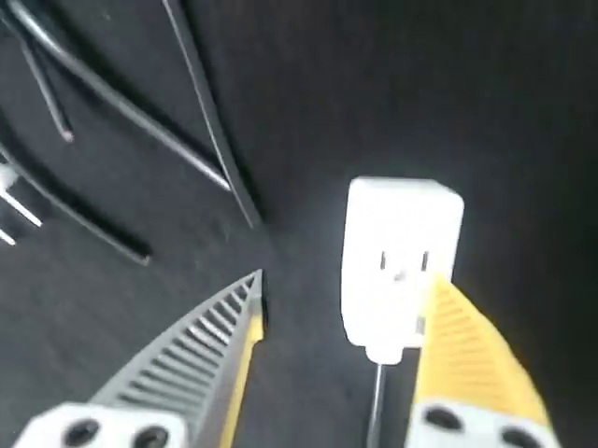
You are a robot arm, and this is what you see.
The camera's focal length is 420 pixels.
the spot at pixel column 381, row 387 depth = 15 centimeters.
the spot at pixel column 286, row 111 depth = 13 centimeters.
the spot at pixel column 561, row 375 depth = 15 centimeters.
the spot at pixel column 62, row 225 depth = 15 centimeters.
